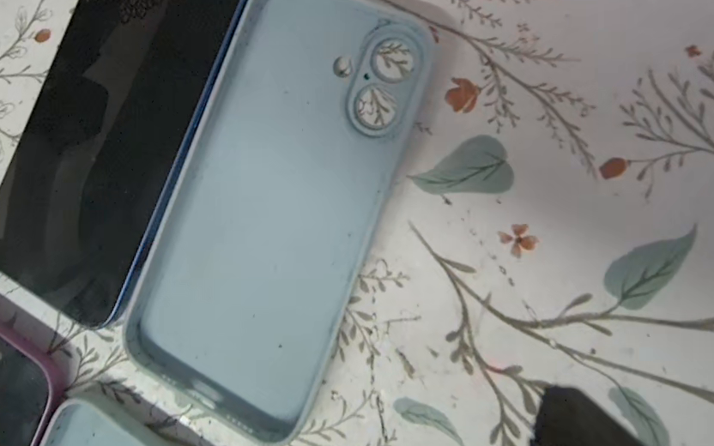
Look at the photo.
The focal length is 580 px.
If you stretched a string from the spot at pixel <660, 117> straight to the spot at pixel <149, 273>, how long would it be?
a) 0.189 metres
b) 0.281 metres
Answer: a
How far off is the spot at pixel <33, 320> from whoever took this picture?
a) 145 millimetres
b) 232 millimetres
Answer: b
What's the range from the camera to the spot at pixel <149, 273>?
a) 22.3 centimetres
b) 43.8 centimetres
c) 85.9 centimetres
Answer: a
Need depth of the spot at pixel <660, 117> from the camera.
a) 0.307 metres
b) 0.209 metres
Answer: b
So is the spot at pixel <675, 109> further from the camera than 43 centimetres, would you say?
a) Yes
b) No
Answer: b
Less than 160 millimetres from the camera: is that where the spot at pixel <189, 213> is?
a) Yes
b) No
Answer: b
